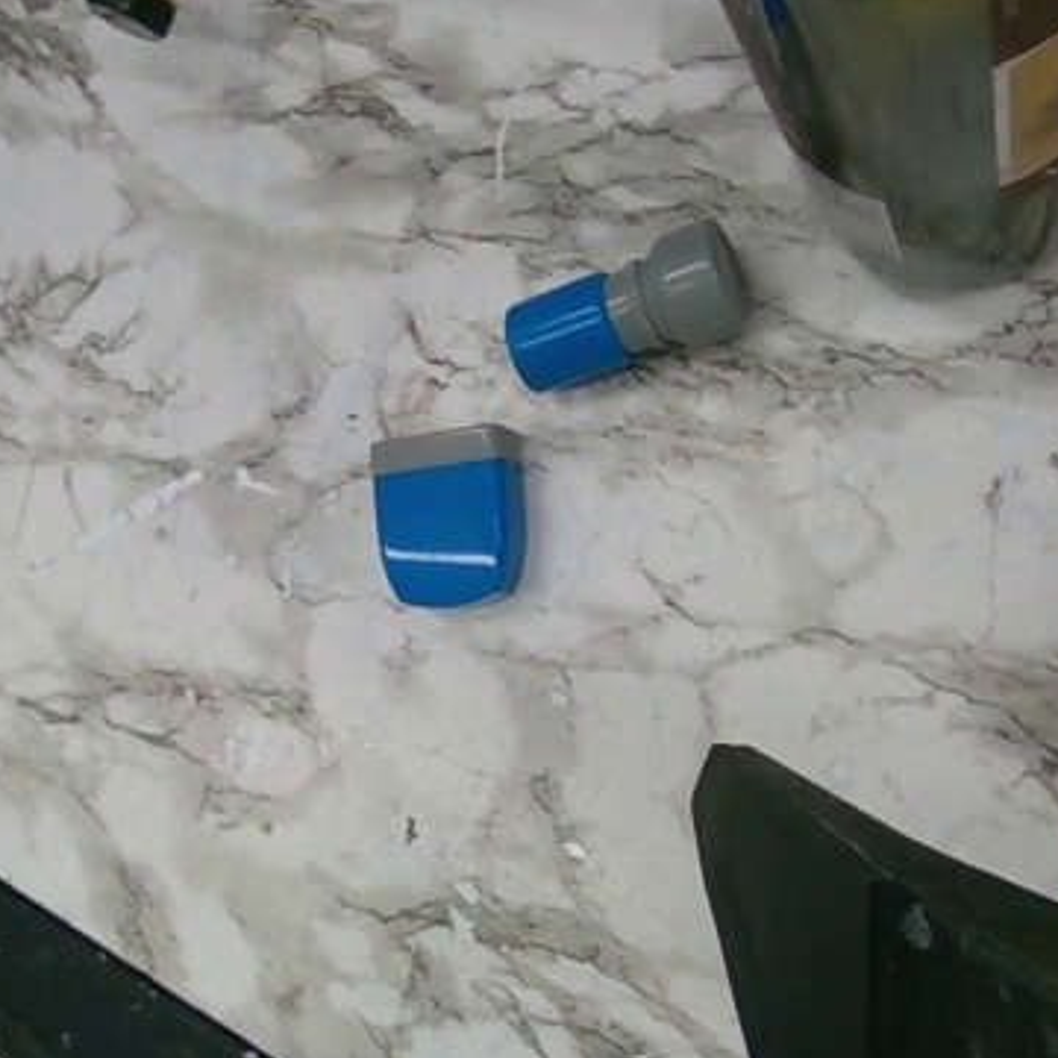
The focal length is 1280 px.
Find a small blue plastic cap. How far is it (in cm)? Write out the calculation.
Pixel: (559, 330)
Opposite edges: (509, 354), (609, 320)
Span in pixels = √((609 − 509)² + (354 − 320)²) = 106 px
Real span ≈ 3.0 cm
Depth = focal length × real span ÷ span in pixels = 1280 × 3.0 ÷ 106 = 36.2 cm
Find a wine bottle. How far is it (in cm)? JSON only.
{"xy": [938, 16], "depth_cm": 19.0}
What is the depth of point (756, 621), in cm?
36.0
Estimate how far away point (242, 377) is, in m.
0.440
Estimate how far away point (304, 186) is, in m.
0.431
